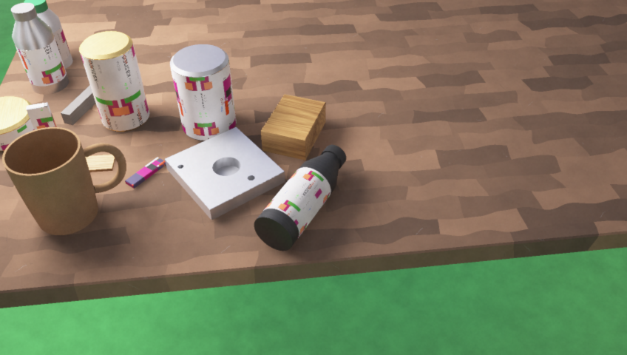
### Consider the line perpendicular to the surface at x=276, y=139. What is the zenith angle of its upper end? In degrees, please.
90

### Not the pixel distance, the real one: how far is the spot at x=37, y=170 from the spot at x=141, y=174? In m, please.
0.119

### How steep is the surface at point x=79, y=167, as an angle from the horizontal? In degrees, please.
89

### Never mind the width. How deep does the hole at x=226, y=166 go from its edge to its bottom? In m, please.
0.015

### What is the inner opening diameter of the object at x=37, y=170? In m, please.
0.075

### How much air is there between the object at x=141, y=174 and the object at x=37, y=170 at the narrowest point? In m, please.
0.024

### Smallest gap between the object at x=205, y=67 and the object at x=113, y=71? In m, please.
0.052

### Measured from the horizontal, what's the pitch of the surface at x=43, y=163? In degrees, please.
87

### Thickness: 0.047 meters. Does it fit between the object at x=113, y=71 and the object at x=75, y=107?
no

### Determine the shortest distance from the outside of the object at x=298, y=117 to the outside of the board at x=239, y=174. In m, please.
0.011

